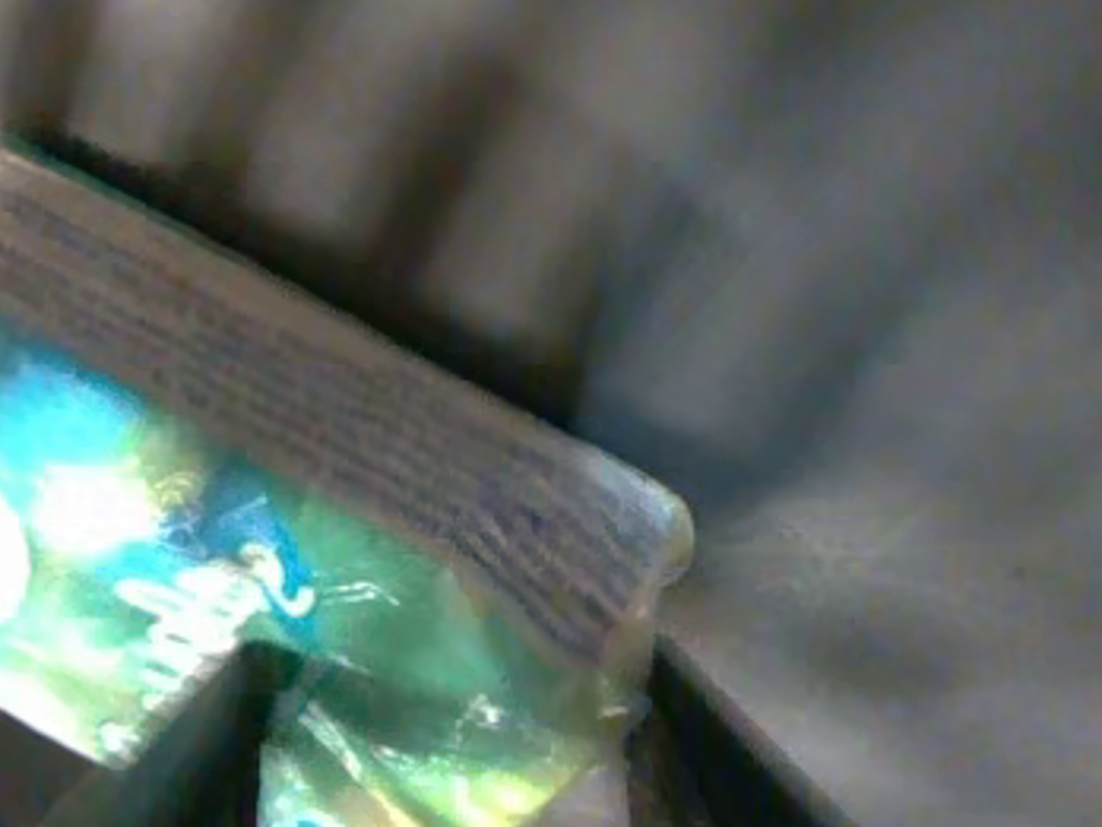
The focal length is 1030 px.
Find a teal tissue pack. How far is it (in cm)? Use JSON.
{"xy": [137, 470], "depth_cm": 8.4}
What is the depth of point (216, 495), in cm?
8.3
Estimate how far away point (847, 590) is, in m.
0.098
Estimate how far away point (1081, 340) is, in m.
0.080
